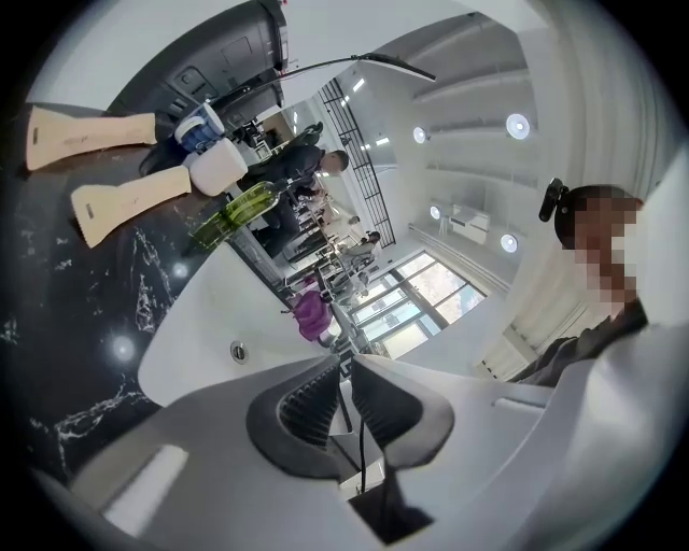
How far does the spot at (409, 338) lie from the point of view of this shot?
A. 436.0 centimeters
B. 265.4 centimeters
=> A
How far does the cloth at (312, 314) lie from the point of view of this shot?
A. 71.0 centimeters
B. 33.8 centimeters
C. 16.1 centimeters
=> B
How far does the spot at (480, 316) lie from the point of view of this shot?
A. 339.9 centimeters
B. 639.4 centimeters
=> A
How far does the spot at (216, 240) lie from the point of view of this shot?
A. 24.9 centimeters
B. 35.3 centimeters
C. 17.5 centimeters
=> A
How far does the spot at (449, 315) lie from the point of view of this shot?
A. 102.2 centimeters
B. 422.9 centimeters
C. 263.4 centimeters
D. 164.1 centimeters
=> B
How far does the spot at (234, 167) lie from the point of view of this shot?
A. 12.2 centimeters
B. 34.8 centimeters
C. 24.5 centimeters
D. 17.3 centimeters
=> C
